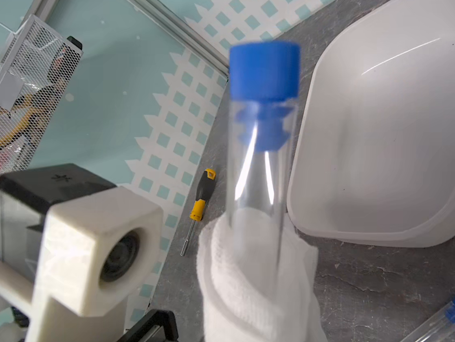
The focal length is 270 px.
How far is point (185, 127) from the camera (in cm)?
77.0
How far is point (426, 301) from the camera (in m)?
0.232
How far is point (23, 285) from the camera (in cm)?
9.1
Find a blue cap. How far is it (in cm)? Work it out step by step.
Position in the image: (264, 63)
Edge pixels: (229, 71), (299, 71)
Size in pixels = 299 - 229 = 70 px
Physical size: about 1.5 cm
Distance = focal length * physical size / size in pixels = 270 * 1.5 / 70 = 5.8 cm
